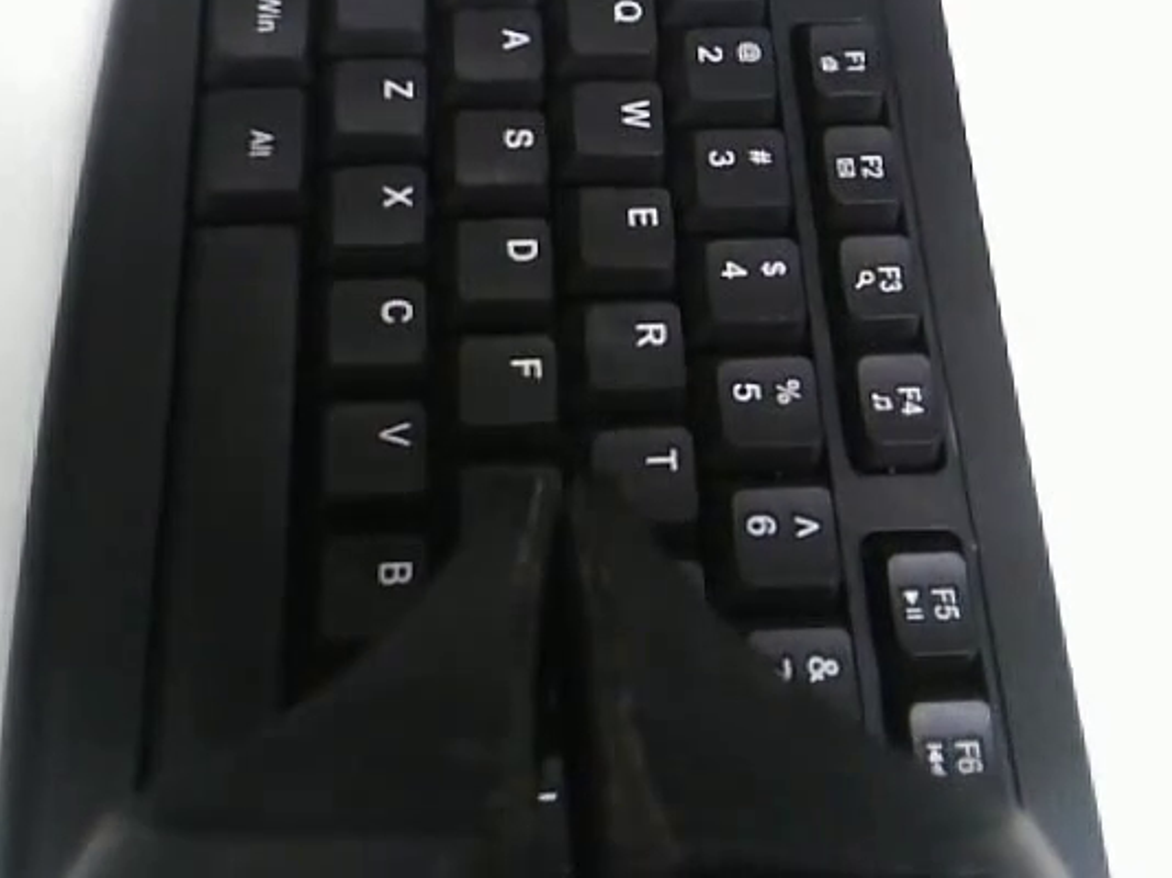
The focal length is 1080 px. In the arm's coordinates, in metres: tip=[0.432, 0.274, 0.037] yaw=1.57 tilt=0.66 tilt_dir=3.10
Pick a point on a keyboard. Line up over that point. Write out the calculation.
Keyboard: at (516, 152)
Where the gripper would land: (541, 617)
Offset right in the image ≈ -0.005 m
Offset up in the image ≈ 0.070 m
Image right, in the arm's axes = (cos(yaw), sin(yaw)) = (cos(1.57), sin(1.57)) = (0.001, 1.000)
Image up, in the arm's axes = (-sin(yaw), cos(yaw)) = (-1.000, 0.001)
Move = offset right · image right + offset up · image up = -0.005 · (0.001, 1.000) + 0.070 · (-1.000, 0.001) = (-0.070, -0.005) m
New position = tip + move = (0.432, 0.274) + (-0.070, -0.005) = (0.362, 0.269) m
Length of the move = √((-0.070)² + (-0.005)²) = 0.070 m
Lined up before moving (within 0.02 m)? 0.070 ≥ 0.02, so no
